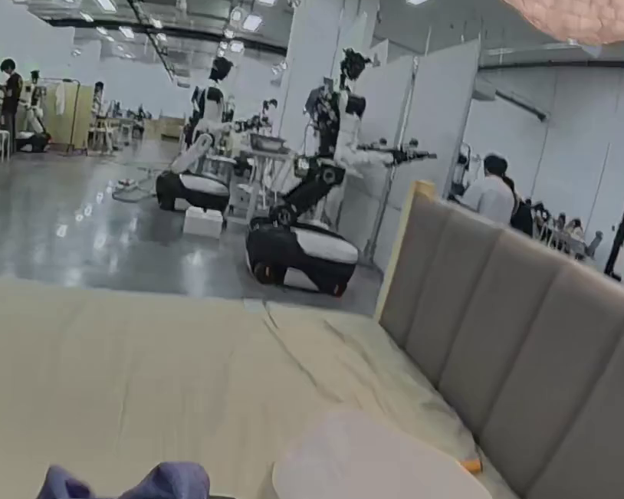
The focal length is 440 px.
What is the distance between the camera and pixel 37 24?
593.7 centimetres

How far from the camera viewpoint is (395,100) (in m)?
3.57

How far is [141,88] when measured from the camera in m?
6.56

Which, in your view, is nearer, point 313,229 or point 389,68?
point 313,229

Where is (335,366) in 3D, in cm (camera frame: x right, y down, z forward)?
(5.1, 23.0, 85.4)

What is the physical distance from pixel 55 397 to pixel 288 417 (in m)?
0.36

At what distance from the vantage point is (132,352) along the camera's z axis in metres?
0.71

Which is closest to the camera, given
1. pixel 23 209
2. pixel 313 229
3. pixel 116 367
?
pixel 116 367

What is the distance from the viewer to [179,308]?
936 millimetres

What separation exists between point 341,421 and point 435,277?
1.629 feet

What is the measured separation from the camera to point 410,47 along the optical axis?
7246 mm

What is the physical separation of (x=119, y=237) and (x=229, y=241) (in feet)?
2.86

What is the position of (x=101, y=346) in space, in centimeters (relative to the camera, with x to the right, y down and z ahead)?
(-37.5, 17.0, 70.2)

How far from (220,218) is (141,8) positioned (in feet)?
17.95

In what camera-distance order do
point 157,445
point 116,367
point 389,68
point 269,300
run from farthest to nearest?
point 389,68 → point 269,300 → point 116,367 → point 157,445

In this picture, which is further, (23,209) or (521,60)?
(521,60)

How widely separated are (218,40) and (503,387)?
24.127 ft

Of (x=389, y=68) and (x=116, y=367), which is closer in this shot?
(x=116, y=367)

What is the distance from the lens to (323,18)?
18.452 feet

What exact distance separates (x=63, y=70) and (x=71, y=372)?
7763mm

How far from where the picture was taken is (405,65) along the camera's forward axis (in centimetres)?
347.5

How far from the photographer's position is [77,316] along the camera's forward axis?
2.547 ft

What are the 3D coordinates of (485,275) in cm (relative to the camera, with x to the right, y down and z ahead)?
(32.8, 4.0, 79.0)
